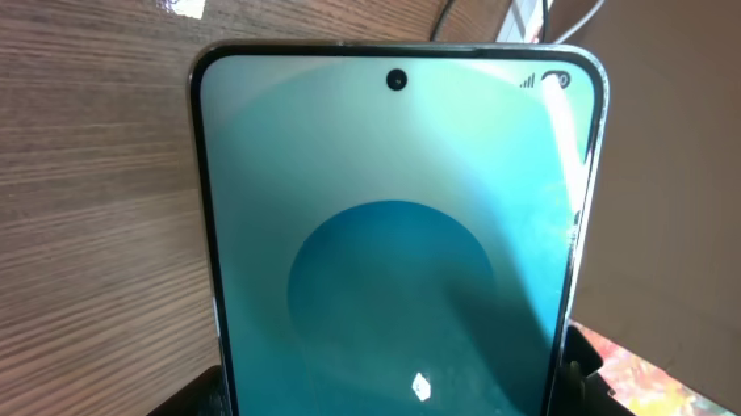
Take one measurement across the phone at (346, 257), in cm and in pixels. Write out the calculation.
Physical size ≈ 6.8 cm
Edge pixels: (209, 257), (578, 257)
Apparent size = 578 - 209 = 369 px
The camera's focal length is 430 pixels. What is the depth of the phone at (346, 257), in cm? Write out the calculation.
Distance = focal length * physical size / apparent size = 430 * 6.8 / 369 = 7.9 cm
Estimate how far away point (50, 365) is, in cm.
18.1
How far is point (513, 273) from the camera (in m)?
0.080
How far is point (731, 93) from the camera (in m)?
0.646
